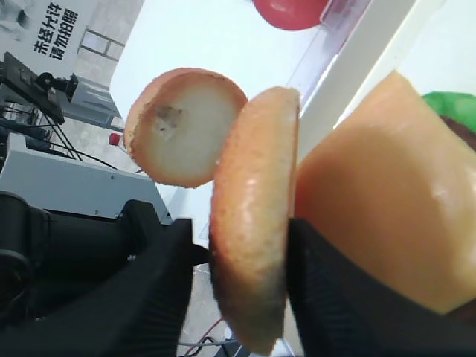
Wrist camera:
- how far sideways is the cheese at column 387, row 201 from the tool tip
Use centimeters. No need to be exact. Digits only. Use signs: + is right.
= +6
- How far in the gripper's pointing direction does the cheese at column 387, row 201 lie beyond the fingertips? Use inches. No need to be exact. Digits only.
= 1
